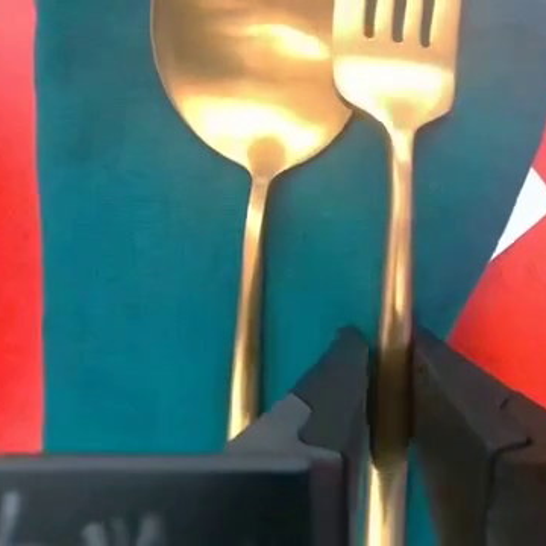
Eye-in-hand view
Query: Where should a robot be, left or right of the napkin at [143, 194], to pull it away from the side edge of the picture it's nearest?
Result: Right.
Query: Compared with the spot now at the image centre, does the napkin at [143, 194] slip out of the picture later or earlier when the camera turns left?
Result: Later.
